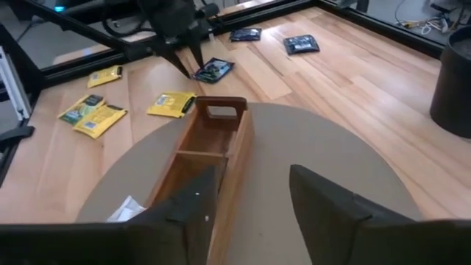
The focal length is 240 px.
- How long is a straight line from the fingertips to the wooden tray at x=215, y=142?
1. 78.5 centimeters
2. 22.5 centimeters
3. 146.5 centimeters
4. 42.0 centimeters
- 2.
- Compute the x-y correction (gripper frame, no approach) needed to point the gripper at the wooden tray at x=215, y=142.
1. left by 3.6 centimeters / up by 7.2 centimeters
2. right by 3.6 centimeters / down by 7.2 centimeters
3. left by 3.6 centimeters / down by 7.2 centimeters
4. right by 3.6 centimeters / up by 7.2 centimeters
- 3.
